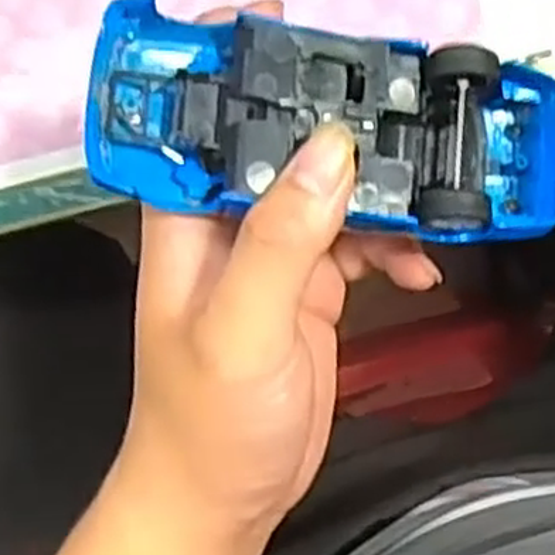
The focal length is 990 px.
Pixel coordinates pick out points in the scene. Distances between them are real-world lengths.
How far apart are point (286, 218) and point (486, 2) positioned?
0.180 metres

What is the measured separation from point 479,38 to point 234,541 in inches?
8.33

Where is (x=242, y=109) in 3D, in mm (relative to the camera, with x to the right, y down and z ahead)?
(-9, -45, 271)

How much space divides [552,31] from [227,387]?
0.213 metres

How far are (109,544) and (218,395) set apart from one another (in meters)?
0.068

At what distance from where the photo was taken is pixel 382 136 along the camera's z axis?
0.282 metres

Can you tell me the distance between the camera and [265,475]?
0.901 feet

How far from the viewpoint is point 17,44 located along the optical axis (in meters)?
0.387

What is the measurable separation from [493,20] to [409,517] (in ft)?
0.664

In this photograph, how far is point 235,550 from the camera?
0.973ft

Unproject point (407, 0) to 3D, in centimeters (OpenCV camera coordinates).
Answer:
(5.0, -10.6, 38.1)

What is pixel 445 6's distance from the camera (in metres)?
0.381

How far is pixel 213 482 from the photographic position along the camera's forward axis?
27.1 cm

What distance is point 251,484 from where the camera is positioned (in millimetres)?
275

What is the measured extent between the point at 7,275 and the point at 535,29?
0.261 metres

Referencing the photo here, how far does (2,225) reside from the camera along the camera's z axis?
39.5cm

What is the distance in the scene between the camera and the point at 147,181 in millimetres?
276

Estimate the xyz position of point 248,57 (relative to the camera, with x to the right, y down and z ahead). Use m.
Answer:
(-0.008, -0.059, 0.268)
